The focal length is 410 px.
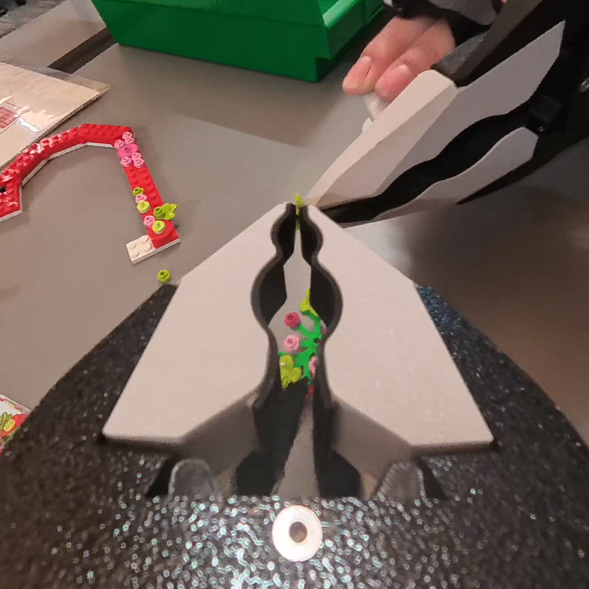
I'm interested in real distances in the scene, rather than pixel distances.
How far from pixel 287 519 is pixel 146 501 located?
20 millimetres

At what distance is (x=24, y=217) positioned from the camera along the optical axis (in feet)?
0.96

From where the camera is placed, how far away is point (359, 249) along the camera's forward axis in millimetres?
108

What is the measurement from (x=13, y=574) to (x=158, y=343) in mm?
38

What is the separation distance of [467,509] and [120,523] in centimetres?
4.5

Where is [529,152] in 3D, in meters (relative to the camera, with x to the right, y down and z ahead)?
(0.102, -0.063, 0.170)

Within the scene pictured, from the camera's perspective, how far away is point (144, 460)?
64mm

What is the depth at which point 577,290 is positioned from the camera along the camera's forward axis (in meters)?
0.20

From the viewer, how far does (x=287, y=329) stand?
214 mm

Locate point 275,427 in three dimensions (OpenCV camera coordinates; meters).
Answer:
(-0.008, 0.057, 0.190)

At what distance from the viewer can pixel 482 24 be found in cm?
12.7

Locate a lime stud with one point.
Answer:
(164, 274)

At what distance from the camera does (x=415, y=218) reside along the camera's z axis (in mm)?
239

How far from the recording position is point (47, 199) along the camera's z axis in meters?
0.30
